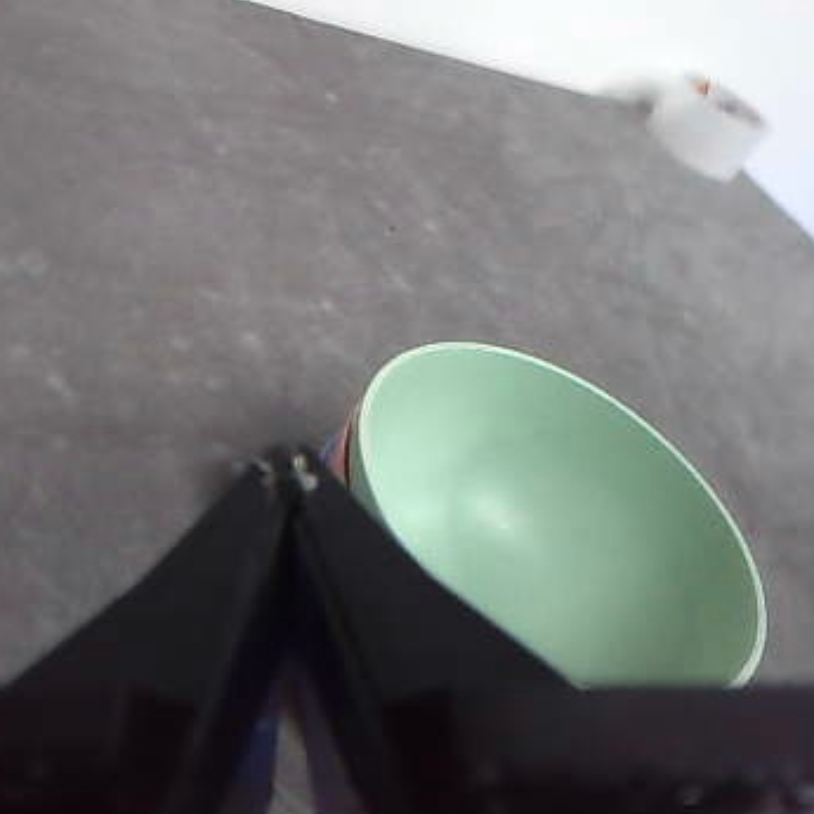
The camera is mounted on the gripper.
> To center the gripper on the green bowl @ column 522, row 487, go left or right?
right
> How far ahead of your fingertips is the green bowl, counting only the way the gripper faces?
266 mm
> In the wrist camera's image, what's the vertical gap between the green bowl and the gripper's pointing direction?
down: 168 mm
